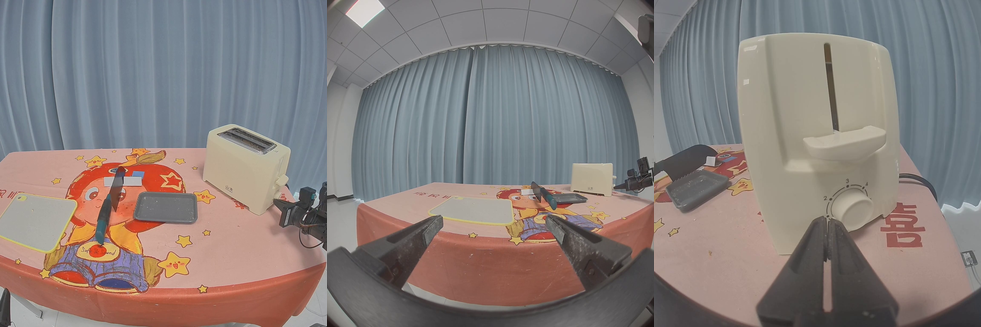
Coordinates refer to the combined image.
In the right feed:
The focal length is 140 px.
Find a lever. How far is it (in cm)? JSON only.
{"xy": [845, 141], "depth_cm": 7.2}
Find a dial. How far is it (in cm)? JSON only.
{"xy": [853, 208], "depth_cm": 9.1}
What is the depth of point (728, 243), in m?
0.106
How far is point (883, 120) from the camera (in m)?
0.101
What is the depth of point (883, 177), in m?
0.113
